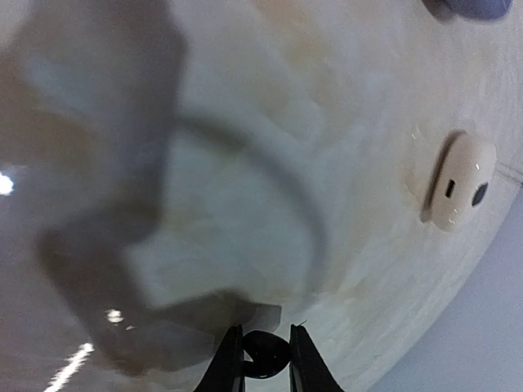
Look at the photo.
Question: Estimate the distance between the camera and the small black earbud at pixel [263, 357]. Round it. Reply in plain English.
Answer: Along the camera's viewing axis, the small black earbud at pixel [263, 357] is 0.09 m out.

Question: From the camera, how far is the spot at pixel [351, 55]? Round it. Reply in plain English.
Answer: In camera coordinates, the spot at pixel [351, 55] has a depth of 0.07 m.

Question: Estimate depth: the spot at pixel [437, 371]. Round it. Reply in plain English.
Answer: The camera's distance to the spot at pixel [437, 371] comes out to 0.36 m.

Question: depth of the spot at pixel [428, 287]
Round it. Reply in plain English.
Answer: The spot at pixel [428, 287] sits 0.22 m from the camera.

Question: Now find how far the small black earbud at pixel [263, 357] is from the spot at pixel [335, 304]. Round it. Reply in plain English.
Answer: Measured in 3D, the distance from the spot at pixel [335, 304] to the small black earbud at pixel [263, 357] is 0.05 m.

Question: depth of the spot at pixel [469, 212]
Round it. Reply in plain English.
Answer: The picture puts the spot at pixel [469, 212] at a depth of 0.11 m.

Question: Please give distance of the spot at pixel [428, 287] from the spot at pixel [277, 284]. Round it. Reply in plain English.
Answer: distance from the spot at pixel [428, 287] to the spot at pixel [277, 284] is roughly 0.20 m

